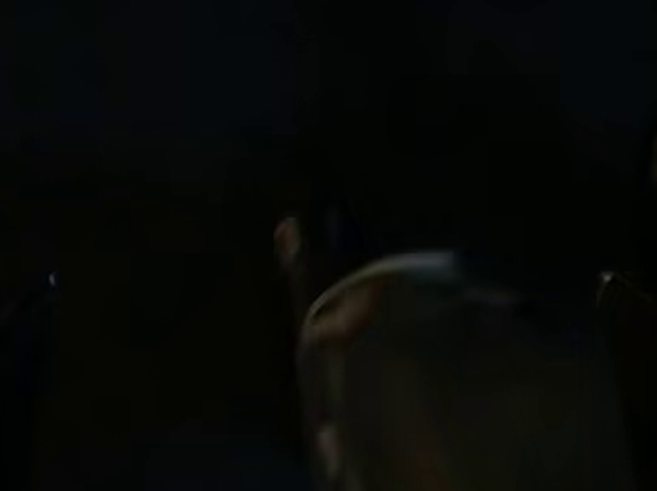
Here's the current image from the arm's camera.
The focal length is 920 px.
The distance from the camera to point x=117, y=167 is 0.563 m.
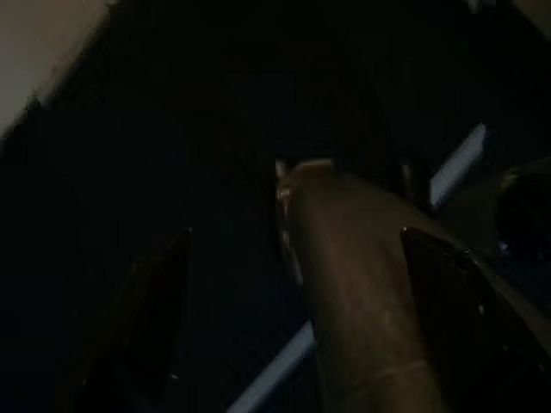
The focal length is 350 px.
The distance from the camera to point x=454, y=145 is 0.621 m.
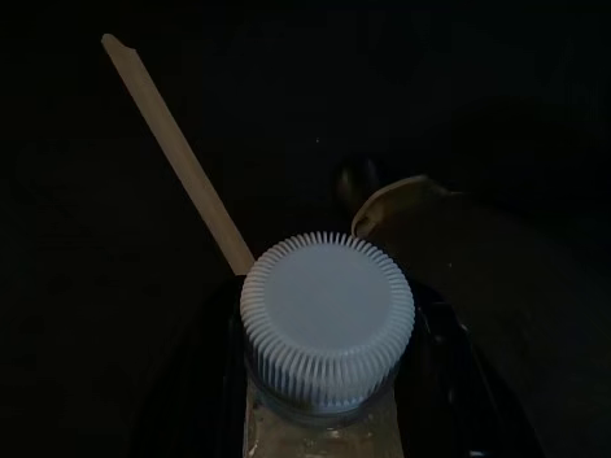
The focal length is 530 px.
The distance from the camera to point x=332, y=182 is 0.571 m.
